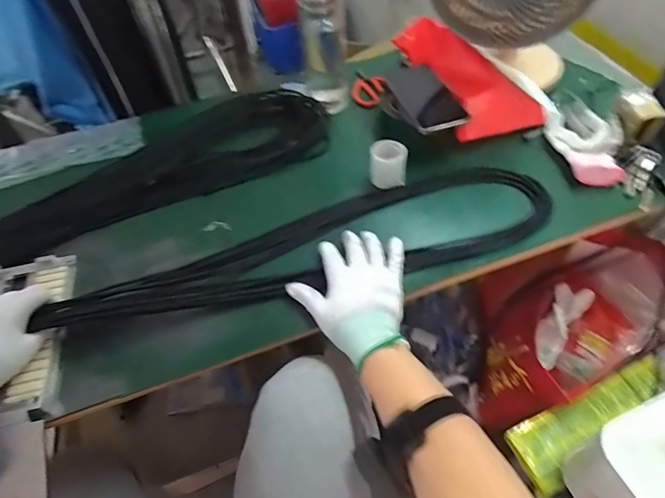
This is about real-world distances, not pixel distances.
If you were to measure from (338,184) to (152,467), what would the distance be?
659mm

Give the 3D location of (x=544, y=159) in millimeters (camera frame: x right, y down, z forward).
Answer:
(305, -129, 620)

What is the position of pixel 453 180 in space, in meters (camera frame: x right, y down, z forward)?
(0.166, -0.094, 0.593)

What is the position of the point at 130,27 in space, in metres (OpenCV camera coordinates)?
(-0.400, -0.438, 0.857)

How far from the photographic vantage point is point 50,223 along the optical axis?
2.053 ft

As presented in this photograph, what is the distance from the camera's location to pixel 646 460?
43.3 cm

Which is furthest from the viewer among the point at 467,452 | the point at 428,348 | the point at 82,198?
the point at 428,348

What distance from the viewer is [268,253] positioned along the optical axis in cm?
55.2

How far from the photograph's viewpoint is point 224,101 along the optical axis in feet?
2.549

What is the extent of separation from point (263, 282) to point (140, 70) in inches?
29.37

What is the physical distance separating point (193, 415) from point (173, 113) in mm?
593

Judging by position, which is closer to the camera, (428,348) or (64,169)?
(64,169)

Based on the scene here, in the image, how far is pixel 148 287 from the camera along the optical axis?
0.505m

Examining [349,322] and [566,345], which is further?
[566,345]

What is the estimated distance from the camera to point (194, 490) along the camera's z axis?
1056mm

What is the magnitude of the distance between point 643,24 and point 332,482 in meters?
0.989

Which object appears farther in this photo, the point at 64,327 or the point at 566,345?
the point at 566,345

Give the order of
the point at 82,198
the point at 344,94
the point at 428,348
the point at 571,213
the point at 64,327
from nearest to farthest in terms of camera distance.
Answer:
the point at 64,327
the point at 571,213
the point at 82,198
the point at 344,94
the point at 428,348

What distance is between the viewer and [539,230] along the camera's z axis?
0.543 meters

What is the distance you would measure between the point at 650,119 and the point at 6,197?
95.0cm

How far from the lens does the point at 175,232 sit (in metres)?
0.586

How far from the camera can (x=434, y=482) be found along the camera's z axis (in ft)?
1.088

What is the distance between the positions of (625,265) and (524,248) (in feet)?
0.824
